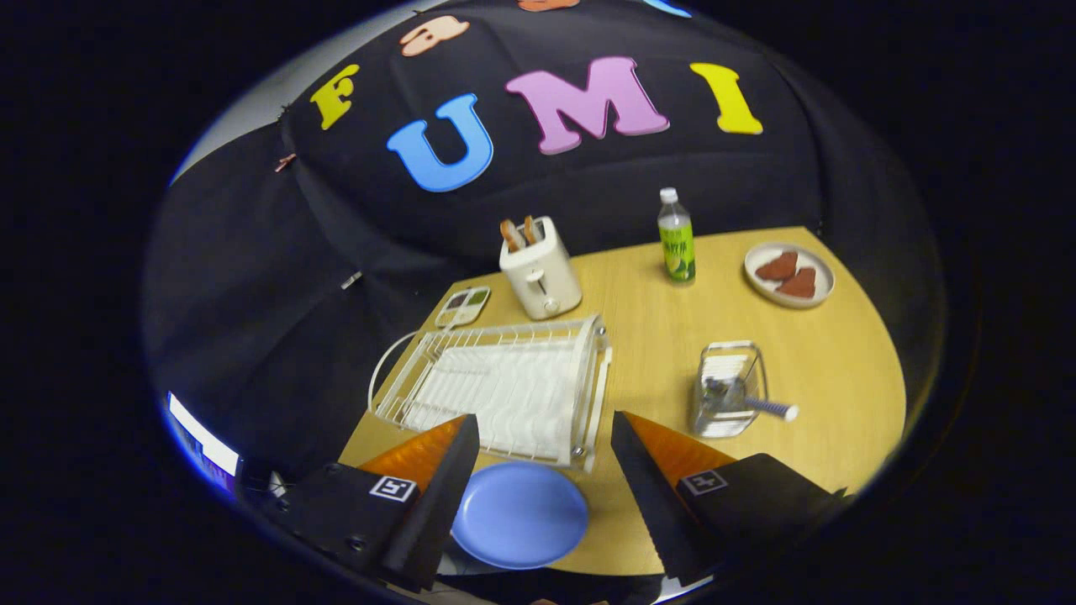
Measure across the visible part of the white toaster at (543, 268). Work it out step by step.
Actual size ≈ 12.3 cm
Edge pixels: (511, 284), (568, 256)
Size in pixels = √((568 - 511)² + (284 - 256)²) = 64 px
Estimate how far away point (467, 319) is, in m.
0.665
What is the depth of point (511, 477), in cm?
30.4
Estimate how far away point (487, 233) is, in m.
0.793
